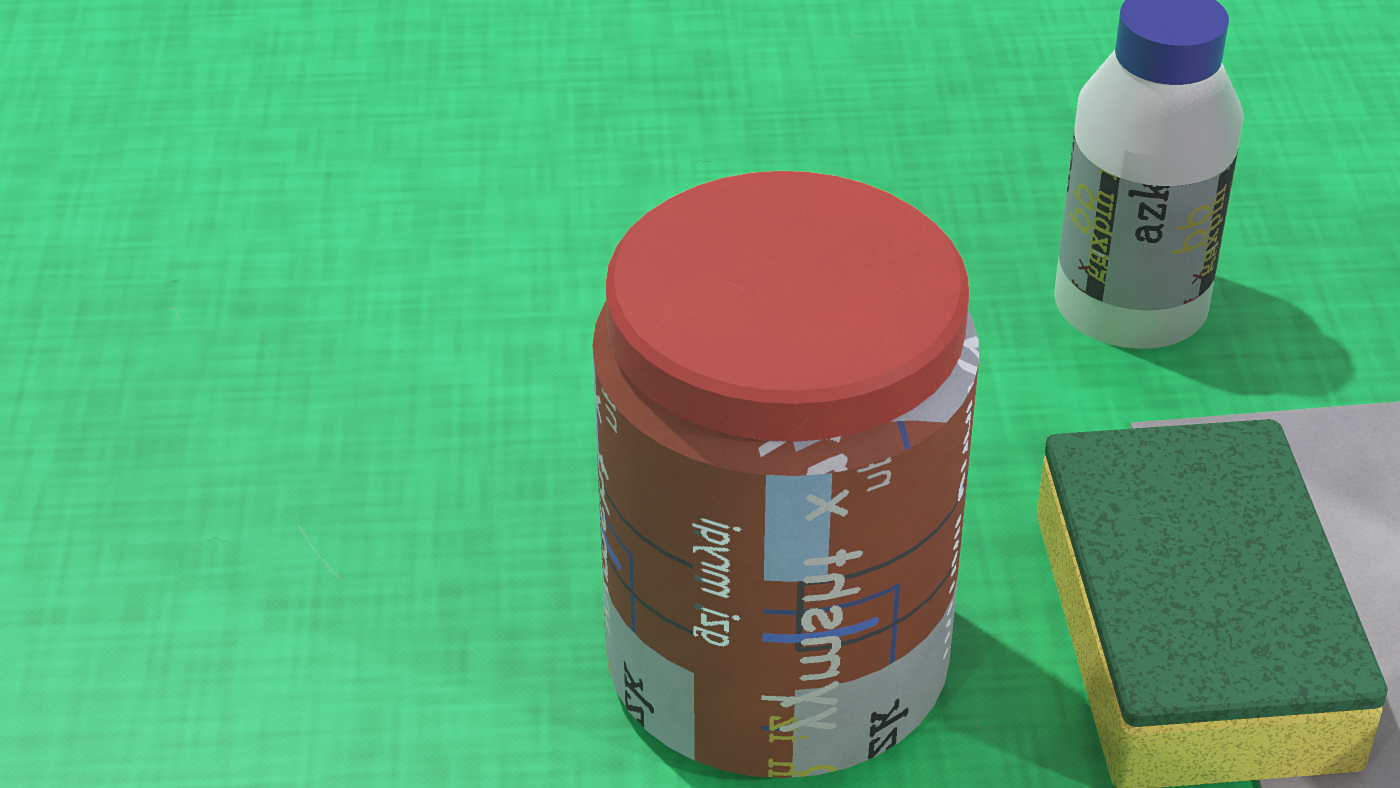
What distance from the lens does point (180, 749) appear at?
0.607 m

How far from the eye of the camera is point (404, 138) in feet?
2.626

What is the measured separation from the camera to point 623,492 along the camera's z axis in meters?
0.554

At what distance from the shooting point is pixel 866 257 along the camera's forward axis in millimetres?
547

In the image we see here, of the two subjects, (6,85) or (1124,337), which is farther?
(6,85)

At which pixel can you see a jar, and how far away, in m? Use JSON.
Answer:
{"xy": [782, 469], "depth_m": 0.522}

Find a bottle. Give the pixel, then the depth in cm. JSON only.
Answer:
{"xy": [1150, 178], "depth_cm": 67.8}

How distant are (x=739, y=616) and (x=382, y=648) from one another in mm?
122

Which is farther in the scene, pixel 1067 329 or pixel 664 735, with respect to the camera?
pixel 1067 329

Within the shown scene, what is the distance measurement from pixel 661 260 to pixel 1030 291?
223 mm

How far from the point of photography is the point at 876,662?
0.572 metres

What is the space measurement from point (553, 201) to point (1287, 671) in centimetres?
30.0

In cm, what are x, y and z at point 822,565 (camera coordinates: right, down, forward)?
(2.8, 3.9, 54.2)

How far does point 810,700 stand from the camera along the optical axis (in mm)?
573

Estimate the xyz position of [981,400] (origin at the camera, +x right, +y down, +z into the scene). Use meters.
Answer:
(0.082, 0.002, 0.703)

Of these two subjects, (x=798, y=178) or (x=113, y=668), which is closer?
(x=798, y=178)

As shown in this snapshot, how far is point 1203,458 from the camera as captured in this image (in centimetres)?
63.7

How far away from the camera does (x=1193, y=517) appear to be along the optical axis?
0.621 metres

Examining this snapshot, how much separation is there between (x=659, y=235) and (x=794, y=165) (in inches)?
9.53
